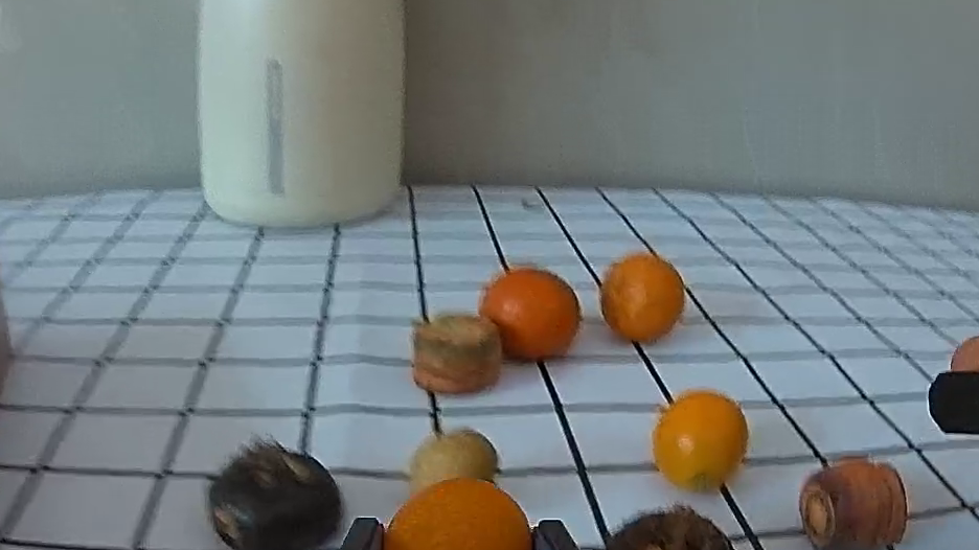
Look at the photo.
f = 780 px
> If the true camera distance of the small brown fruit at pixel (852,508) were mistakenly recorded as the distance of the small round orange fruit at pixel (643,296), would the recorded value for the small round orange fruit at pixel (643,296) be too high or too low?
too low
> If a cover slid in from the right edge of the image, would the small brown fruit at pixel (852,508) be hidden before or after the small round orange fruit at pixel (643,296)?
before
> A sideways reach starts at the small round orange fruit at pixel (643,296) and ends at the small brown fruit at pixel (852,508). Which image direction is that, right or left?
right
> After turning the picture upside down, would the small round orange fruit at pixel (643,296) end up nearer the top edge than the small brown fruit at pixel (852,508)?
no
